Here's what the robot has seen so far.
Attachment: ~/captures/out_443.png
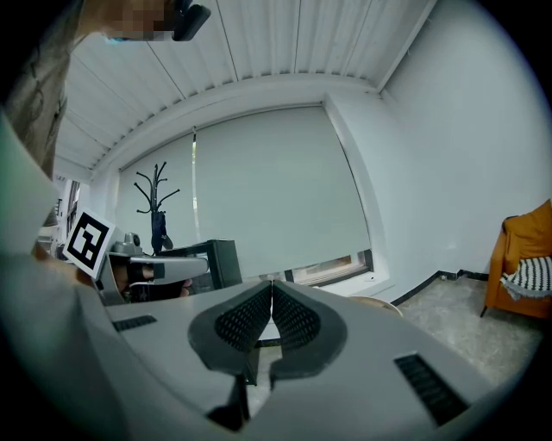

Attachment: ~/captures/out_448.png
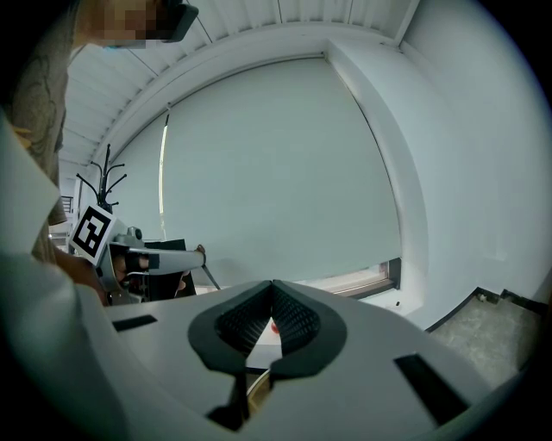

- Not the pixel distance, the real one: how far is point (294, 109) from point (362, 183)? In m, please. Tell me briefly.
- approx 0.68m
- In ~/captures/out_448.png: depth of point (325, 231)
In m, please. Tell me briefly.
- The camera is 0.71m from point (325, 231).
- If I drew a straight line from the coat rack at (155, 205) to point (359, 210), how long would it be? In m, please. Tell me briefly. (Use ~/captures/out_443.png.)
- The distance is about 1.82m.
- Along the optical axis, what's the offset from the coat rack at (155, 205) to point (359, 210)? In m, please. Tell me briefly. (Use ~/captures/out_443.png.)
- Point (359, 210) sits 0.43m further back.
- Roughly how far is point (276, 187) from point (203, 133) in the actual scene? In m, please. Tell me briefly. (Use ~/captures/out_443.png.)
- Straight line: 1.24m.
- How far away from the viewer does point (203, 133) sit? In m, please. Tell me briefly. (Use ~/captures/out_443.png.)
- Roughly 1.41m from the viewpoint.
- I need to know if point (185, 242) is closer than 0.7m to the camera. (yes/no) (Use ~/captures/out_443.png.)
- no
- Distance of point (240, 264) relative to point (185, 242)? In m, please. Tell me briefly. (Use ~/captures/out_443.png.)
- It comes to 0.67m.
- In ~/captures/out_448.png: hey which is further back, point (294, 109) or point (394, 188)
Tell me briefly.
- The farther one is point (294, 109).
